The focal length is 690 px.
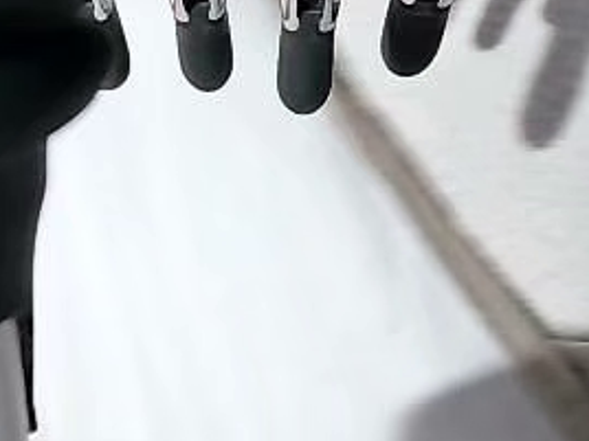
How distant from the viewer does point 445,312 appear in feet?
1.034

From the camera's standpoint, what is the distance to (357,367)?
13.58 inches

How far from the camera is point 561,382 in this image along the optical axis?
0.958ft

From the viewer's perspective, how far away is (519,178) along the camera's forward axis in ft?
0.953

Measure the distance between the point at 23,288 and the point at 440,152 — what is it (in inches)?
10.08

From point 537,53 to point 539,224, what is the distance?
65 mm

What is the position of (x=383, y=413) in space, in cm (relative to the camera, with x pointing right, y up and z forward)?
(4.2, -9.3, 33.8)

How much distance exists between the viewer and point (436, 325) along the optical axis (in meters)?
0.318

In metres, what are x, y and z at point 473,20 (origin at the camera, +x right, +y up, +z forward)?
(0.068, 0.077, 0.286)

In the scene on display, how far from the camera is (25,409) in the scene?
0.079 meters

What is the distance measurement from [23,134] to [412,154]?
0.268m

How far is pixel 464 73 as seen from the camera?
0.964 feet

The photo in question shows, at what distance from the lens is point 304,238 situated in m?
0.354

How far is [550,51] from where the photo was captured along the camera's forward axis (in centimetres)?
27.3

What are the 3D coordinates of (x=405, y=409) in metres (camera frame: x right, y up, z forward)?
(0.051, -0.089, 0.330)
